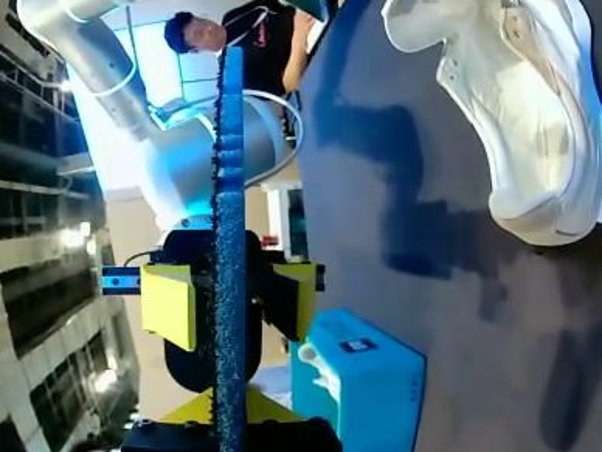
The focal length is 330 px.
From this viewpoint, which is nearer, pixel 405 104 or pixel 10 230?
pixel 405 104

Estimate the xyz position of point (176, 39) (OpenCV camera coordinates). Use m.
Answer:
(-0.491, -0.831, 1.191)

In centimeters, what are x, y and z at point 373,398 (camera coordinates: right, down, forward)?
(11.2, 23.5, 41.0)

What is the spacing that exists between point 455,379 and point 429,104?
0.352m

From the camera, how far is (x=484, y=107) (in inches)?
8.22

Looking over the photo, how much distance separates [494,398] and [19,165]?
18.529 feet

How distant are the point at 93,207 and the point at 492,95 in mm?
6576

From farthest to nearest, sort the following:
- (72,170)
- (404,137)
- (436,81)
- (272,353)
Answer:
(72,170)
(272,353)
(404,137)
(436,81)

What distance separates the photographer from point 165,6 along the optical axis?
6.545 ft

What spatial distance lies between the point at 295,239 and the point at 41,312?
14.798 ft

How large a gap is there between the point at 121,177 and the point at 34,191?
3.585 metres

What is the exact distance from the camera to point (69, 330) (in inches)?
172.39

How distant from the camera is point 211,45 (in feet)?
4.205

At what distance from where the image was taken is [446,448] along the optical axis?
351 millimetres

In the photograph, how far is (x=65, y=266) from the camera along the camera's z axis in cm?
457.7

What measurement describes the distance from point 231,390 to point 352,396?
1.305 ft

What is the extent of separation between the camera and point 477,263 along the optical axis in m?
0.338

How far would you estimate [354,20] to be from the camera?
53.2cm

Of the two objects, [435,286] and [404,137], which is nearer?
[435,286]

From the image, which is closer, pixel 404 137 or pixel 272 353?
pixel 404 137

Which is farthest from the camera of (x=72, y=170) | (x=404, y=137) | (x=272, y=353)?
(x=72, y=170)

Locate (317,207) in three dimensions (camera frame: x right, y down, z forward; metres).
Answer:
(0.047, -0.053, 0.940)

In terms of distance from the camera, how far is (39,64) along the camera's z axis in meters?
3.950
